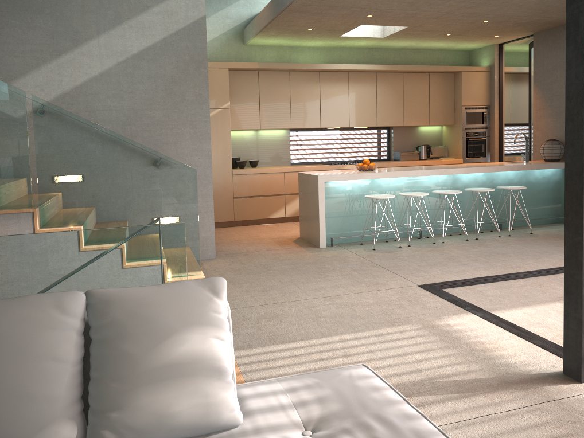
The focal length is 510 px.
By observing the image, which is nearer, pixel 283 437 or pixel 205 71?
pixel 283 437

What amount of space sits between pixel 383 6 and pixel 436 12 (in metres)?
0.84

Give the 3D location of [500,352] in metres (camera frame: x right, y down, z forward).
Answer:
(1.28, 0.82, 3.20)

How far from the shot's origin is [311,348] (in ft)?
11.0

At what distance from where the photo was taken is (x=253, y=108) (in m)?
8.08

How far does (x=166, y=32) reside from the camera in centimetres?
541

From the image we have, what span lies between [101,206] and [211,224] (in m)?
1.77

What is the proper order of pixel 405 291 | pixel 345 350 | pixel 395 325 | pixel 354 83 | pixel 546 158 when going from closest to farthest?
pixel 345 350
pixel 395 325
pixel 405 291
pixel 546 158
pixel 354 83

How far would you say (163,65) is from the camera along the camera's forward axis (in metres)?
5.45

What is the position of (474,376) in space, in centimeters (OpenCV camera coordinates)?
(101, 87, 290)

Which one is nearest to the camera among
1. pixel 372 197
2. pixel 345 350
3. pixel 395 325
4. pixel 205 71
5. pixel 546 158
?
pixel 345 350

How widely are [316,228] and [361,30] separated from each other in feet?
11.7

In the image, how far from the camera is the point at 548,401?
8.60 feet

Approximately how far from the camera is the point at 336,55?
28.8 feet

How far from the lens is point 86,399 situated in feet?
5.71

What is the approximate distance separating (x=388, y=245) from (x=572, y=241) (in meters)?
3.66

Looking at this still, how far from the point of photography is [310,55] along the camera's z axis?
28.3ft

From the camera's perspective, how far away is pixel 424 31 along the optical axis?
7.61 metres

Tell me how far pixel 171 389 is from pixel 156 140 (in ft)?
14.1

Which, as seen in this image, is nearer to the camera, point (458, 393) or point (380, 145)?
point (458, 393)

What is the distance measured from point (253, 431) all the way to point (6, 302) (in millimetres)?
886

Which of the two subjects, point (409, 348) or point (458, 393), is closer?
point (458, 393)

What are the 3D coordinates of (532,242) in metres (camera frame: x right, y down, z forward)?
(2.94, 0.29, 6.24)
